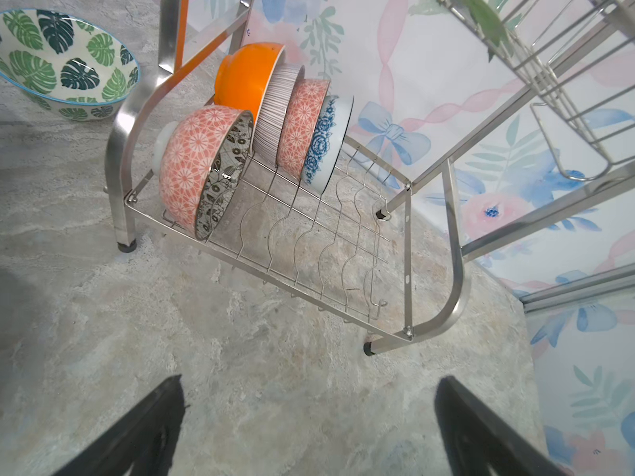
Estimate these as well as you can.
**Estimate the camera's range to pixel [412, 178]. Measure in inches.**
21.9 in

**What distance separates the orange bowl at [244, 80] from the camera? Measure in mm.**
264 mm

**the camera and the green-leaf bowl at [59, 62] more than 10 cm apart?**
Yep

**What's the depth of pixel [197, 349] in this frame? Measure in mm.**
260 mm

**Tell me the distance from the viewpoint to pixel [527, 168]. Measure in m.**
0.479 m

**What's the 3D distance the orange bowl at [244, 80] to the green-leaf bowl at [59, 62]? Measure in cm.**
22.6 cm

